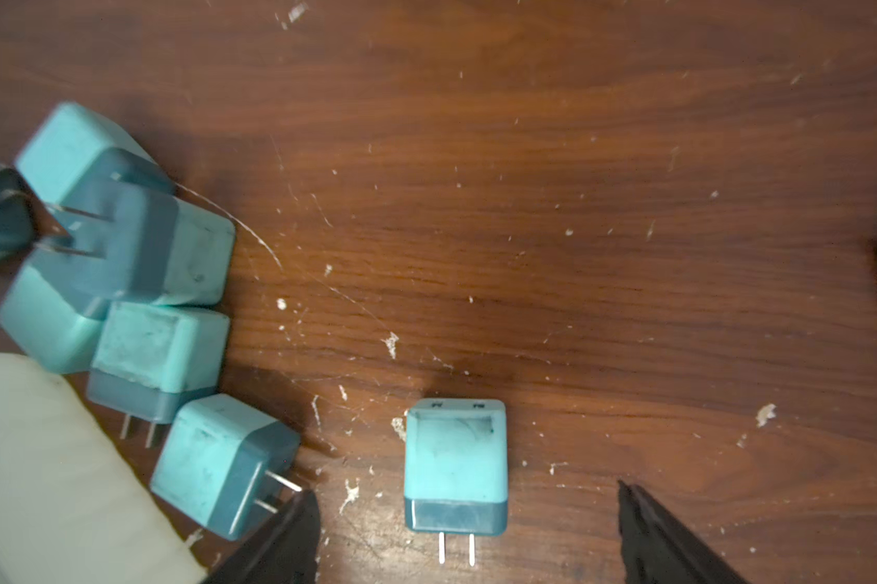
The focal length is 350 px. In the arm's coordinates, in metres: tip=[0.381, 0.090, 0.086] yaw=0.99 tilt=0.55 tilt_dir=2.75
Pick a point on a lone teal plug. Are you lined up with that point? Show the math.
Lone teal plug: pixel (455, 466)
Going straight down, the gripper lands at: (461, 464)
Offset right in the picture ≈ -0.002 m
Offset up in the picture ≈ 0.000 m
Picture right, in the arm's axes = (cos(yaw), sin(yaw)) = (cos(0.99), sin(0.99)) = (0.549, 0.836)
Picture up, in the arm's axes = (-sin(yaw), cos(yaw)) = (-0.836, 0.549)
Move = offset right * picture right + offset up * picture up = -0.002 * (0.549, 0.836) + 0.000 * (-0.836, 0.549) = (-0.001, -0.002) m
Goal = tip + move = (0.381, 0.090) + (-0.001, -0.002) = (0.380, 0.088) m
Distance to move = sqrt((-0.001)^2 + (-0.002)^2) = 0.002 m
Lined up (within 0.02 m)? 0.002 < 0.02, so yes
